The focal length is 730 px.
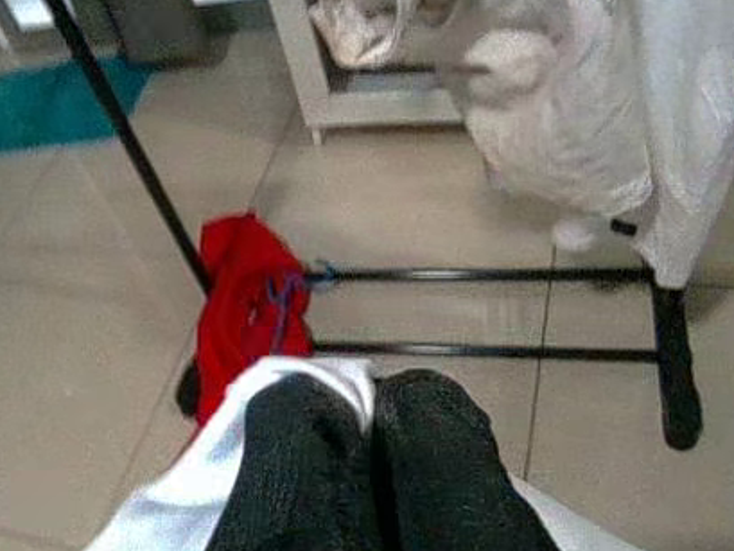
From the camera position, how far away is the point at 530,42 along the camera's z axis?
23.92 inches

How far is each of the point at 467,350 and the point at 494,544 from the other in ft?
2.978

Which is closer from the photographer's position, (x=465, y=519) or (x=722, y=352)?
(x=465, y=519)

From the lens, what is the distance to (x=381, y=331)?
100.4cm

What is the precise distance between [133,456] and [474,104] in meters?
0.646

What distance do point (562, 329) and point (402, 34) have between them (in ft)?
1.624

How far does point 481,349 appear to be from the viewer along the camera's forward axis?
959 millimetres

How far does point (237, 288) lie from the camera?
1008mm

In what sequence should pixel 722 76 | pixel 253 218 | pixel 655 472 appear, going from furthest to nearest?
pixel 253 218, pixel 655 472, pixel 722 76

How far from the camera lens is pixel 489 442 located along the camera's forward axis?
0.082 m

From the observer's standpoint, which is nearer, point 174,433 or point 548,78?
point 548,78

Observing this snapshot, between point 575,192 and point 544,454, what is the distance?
1.132ft

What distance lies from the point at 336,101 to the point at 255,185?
0.195m

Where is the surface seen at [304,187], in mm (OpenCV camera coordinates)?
(-109, -145, 1202)

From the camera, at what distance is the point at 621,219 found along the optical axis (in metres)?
0.744

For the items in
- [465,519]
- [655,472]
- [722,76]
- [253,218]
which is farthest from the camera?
[253,218]

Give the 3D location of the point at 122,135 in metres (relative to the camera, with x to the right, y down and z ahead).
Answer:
(-0.301, -0.171, 0.861)

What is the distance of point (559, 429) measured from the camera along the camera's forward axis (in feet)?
2.878

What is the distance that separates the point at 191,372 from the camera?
98.8 centimetres

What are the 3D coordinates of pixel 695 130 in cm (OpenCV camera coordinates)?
(27.4, -12.1, 64.0)

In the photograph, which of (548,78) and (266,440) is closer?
(266,440)

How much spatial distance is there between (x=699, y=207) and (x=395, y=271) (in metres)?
0.459

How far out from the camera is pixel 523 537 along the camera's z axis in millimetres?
65
